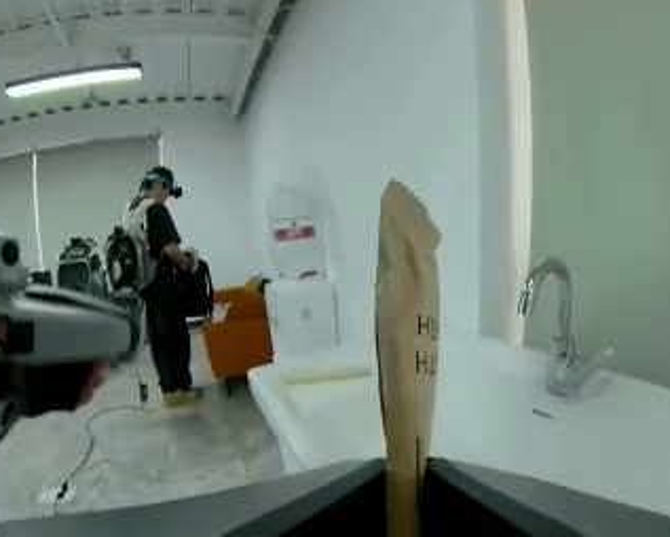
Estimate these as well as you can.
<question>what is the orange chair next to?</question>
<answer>the orange chair is next to the white water dispenser against the wall.</answer>
<question>distance camera the surface at [201, 89]</question>
<answer>3.69 m</answer>
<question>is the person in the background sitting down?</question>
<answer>no, they're standing</answer>
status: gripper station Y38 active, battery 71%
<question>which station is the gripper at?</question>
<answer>station Y38</answer>
<question>So how far away from us is the packet at [406, 390] in this picture?</question>
<answer>0.10 m</answer>
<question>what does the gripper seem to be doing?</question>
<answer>it seems to be holding up a thin brown paper packet near a white sink counter.</answer>
